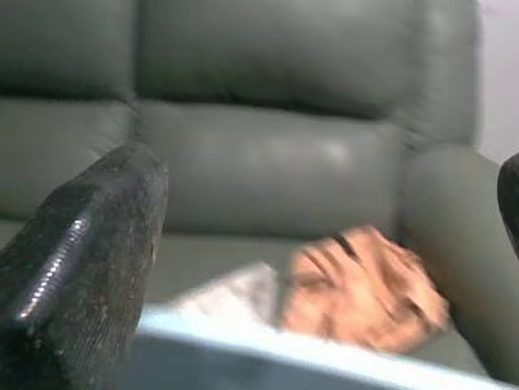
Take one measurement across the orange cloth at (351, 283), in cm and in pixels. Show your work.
Physical size ≈ 23.2 cm
Edge pixels: (291, 270), (446, 304)
Apparent size = √((446 − 291)² + (304 − 270)²) = 159 px
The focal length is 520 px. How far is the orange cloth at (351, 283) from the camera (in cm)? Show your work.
Distance from the camera = focal length × physical size / apparent size = 520 × 23.2 / 159 = 75.9 cm
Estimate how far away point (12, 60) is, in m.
0.908
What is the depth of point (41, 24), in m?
0.901
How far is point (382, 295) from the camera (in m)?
0.760
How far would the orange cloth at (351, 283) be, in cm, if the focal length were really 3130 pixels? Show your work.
Distance from the camera = focal length × physical size / apparent size = 3130 × 23.2 / 159 = 456.7 cm
